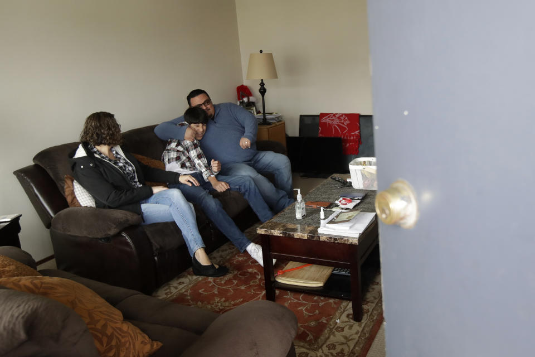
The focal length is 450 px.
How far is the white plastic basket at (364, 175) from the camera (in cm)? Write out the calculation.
Edge pixels: (363, 157), (363, 189)
True span parallel to the image plane ≈ 18.9 cm
Span in the image = 189 − 157 = 32 px
Depth = focal length × true span ÷ span in the image = 450 × 18.9 ÷ 32 = 265.8 cm
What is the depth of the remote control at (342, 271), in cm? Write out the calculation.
Edge pixels: (332, 270), (350, 272)
True span parallel to the image plane ≈ 9.2 cm
Span in the image = √((350 − 332)² + (272 − 270)²) = 18 px
Depth = focal length × true span ÷ span in the image = 450 × 9.2 ÷ 18 = 230.0 cm
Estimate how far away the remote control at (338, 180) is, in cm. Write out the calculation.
Edge pixels: (330, 176), (347, 183)
True span parallel to the image plane ≈ 12.0 cm
Span in the image = √((347 − 330)² + (183 − 176)²) = 18 px
Depth = focal length × true span ÷ span in the image = 450 × 12.0 ÷ 18 = 300.0 cm
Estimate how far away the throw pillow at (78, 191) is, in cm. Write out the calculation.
Edge pixels: (64, 176), (95, 207)
True span parallel to the image plane ≈ 25.3 cm
Span in the image = √((95 − 64)² + (207 − 176)²) = 44 px
Depth = focal length × true span ÷ span in the image = 450 × 25.3 ÷ 44 = 258.8 cm
